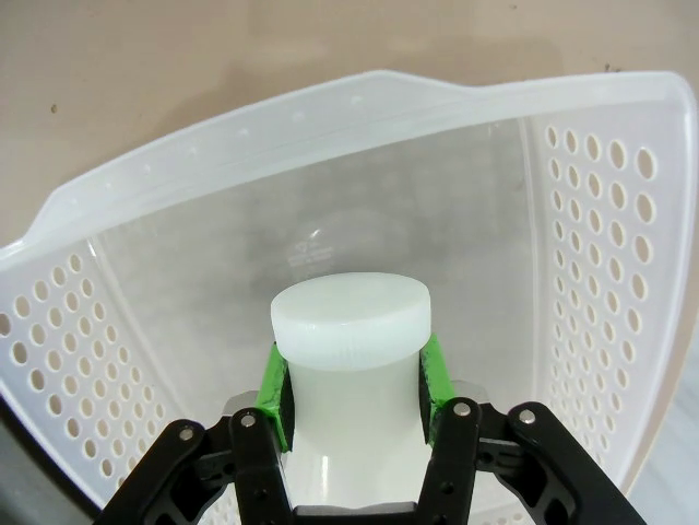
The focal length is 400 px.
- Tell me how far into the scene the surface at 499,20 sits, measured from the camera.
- It's roughly 4.5 inches from the lens.
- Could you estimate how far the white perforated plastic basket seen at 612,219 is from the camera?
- It's about 3.9 inches away.
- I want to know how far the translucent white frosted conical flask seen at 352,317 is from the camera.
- Estimated at 4.7 inches.
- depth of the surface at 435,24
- Around 4.6 inches.
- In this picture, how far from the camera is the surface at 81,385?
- The depth is 5.0 inches.
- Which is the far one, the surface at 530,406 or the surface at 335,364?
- It would be the surface at 335,364.
